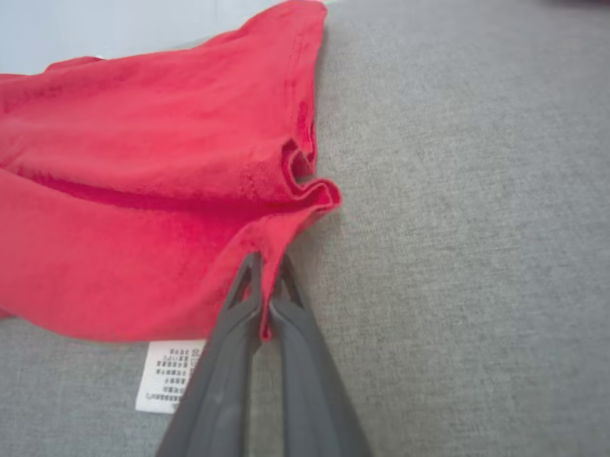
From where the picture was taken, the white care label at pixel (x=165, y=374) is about 110 millimetres away.
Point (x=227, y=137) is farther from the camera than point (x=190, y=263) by 38 millimetres.
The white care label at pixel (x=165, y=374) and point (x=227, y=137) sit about 121 millimetres from each other.
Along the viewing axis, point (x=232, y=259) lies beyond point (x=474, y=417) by 24 millimetres.
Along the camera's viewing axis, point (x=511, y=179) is 135 millimetres out.
